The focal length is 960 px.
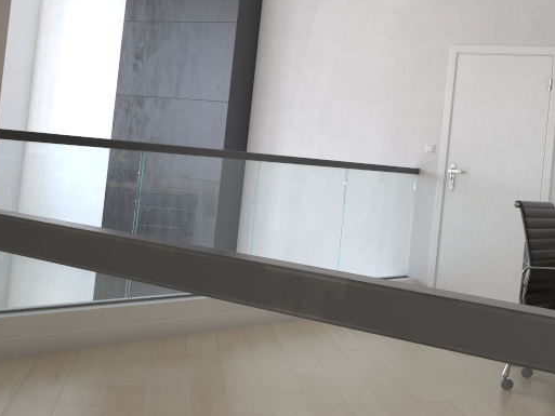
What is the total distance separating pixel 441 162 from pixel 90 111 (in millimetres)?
4316

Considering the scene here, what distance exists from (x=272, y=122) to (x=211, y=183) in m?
2.96

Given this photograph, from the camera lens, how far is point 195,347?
1164 mm

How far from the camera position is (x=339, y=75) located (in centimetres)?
835

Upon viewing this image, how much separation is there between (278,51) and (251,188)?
9.38 feet

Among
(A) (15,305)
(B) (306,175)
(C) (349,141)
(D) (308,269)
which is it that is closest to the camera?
(D) (308,269)

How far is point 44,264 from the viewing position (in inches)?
52.7

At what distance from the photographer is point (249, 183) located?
6.23m

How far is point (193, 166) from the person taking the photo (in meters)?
5.81

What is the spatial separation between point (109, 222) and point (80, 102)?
17.7 ft

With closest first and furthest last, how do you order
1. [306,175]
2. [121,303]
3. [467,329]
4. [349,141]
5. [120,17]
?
[467,329], [121,303], [306,175], [349,141], [120,17]

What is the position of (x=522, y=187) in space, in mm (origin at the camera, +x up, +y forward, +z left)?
(153, 7260, -1877)

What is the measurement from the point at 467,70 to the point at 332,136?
1.42 meters

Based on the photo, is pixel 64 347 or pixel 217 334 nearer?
pixel 217 334

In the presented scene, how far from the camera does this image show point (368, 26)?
817cm

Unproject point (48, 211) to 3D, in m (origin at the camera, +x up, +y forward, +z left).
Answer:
(-0.01, 5.04, 1.16)

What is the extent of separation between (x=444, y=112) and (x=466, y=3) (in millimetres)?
907

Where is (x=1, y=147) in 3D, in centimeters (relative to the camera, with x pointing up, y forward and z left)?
(30, 478, 133)

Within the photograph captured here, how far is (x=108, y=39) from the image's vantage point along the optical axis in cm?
1023

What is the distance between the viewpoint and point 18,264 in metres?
1.37

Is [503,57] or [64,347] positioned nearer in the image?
[64,347]

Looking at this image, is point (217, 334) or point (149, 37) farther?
point (149, 37)

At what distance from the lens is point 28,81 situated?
36.0 ft
